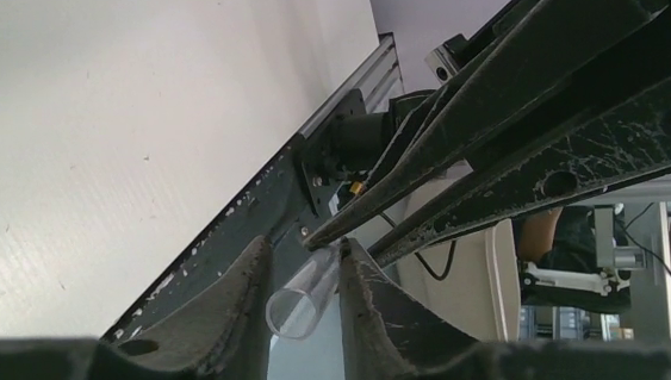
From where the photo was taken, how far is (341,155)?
0.56 metres

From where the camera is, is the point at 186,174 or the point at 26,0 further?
the point at 186,174

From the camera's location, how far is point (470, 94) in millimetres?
151

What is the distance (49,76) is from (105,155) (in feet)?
0.17

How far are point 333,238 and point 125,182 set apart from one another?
182 mm

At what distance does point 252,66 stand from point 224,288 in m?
0.37

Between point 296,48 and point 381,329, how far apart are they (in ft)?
1.55

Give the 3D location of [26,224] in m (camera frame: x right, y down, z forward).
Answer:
(-0.153, 0.017, 0.244)

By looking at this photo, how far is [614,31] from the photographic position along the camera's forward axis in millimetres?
128

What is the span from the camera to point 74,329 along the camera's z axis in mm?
266

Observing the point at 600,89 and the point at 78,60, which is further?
the point at 78,60

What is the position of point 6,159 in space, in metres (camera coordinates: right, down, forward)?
(-0.158, -0.015, 0.236)

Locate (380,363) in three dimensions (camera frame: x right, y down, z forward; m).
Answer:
(0.006, 0.023, 0.067)

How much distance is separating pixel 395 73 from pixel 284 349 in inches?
19.81

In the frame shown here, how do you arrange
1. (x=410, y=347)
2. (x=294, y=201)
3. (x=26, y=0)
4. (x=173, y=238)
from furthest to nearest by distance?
(x=294, y=201), (x=173, y=238), (x=26, y=0), (x=410, y=347)

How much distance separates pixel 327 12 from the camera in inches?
23.45

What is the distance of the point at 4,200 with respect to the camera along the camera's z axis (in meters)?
0.23

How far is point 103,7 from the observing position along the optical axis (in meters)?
0.29

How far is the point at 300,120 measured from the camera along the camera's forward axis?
0.52 meters

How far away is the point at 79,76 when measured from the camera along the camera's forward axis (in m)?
0.28

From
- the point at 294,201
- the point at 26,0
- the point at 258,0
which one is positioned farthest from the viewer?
the point at 294,201

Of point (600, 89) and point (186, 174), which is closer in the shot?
point (600, 89)
